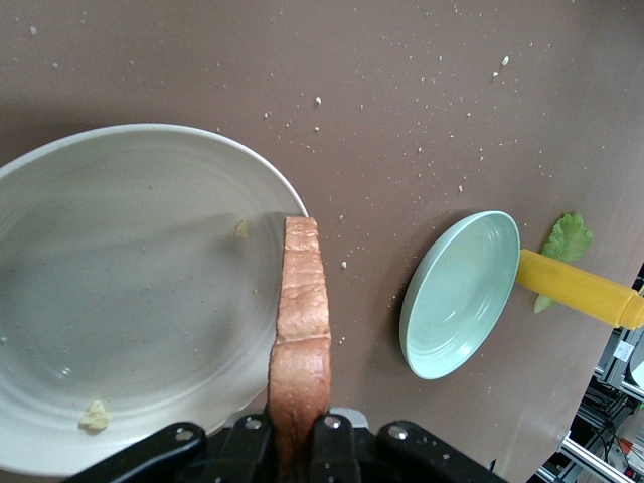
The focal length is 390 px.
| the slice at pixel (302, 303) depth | 14.3 centimeters |
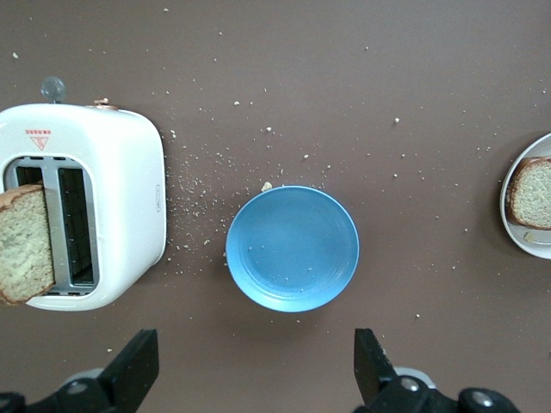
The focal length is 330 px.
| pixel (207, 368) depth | 56.7 centimeters |
